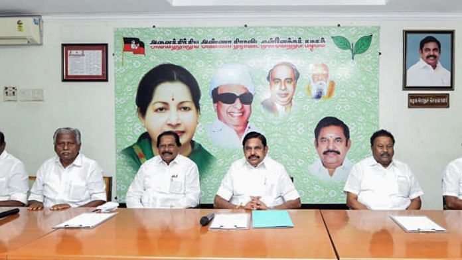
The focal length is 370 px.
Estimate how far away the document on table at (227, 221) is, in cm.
209.2
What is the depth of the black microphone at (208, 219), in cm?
205.6
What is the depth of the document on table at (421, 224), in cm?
201.0
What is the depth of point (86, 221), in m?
2.115
